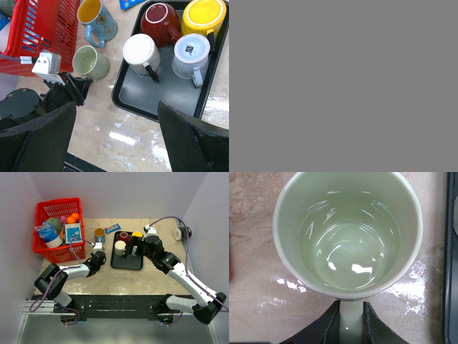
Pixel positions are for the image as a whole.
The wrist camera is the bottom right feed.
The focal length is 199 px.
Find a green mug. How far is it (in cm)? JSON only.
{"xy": [348, 227], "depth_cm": 16.9}
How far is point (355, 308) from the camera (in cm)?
11.5
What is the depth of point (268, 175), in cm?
20.9
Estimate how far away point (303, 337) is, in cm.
8.3
